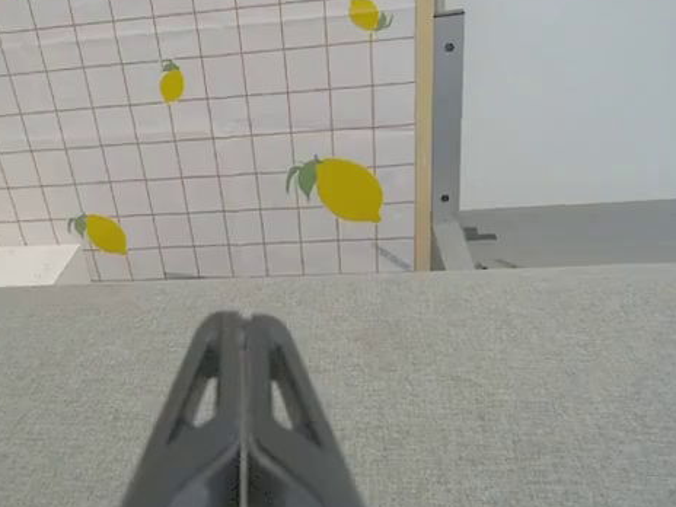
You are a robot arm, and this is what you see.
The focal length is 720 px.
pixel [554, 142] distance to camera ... 1079 mm
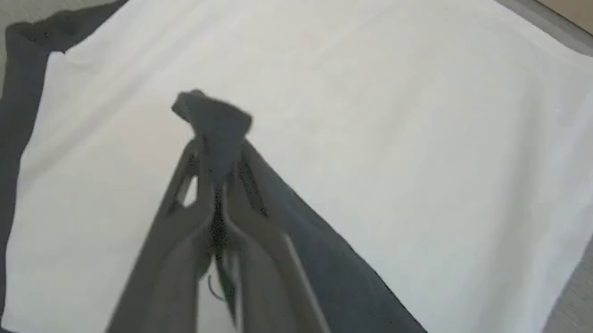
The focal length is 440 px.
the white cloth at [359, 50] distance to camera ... 321 mm
